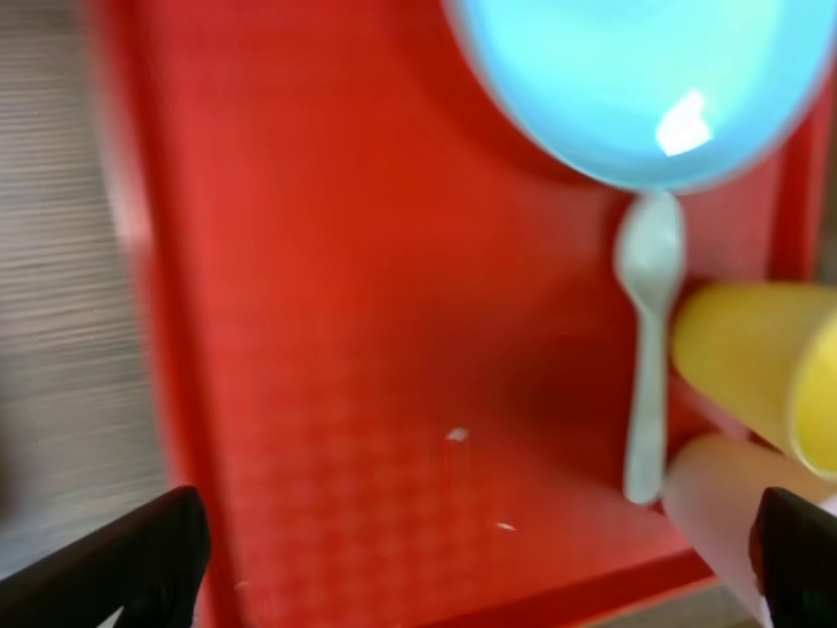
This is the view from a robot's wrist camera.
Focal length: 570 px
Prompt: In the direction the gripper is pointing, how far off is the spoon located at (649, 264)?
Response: 17.3 cm ahead.

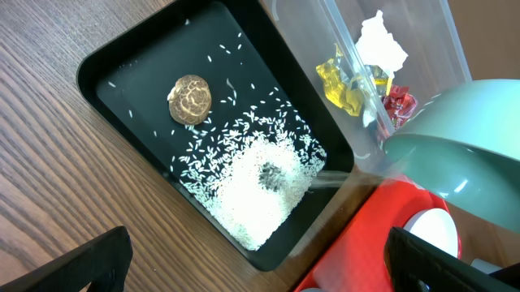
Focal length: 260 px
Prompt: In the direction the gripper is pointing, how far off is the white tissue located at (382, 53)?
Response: 30.8 cm ahead.

